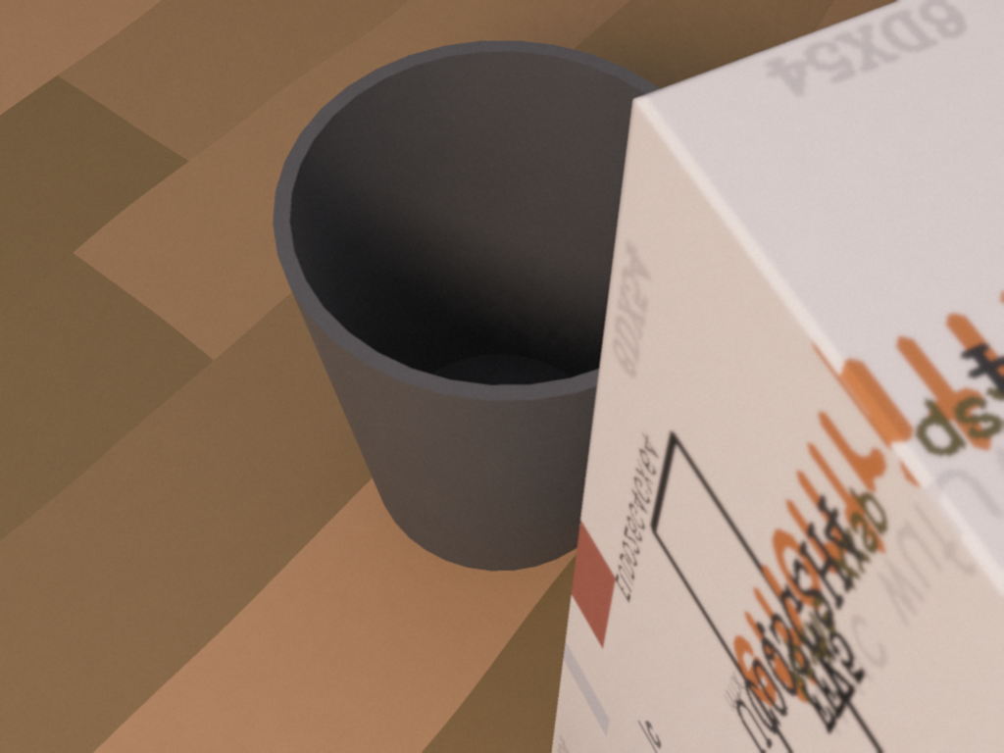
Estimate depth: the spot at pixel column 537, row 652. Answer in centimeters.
31.3 cm.
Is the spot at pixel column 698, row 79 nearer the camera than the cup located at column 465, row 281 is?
Yes.
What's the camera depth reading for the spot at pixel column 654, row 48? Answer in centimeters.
41.0 cm.
